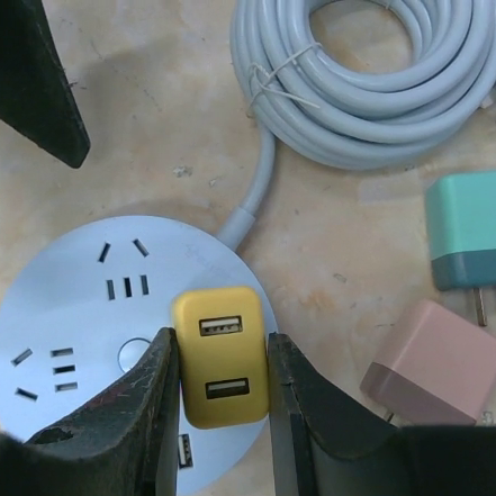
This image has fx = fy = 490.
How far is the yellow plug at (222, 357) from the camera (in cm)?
13.7
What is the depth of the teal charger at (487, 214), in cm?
19.3
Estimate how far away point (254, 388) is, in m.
0.139
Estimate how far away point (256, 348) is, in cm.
13.9
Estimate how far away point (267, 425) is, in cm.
21.0
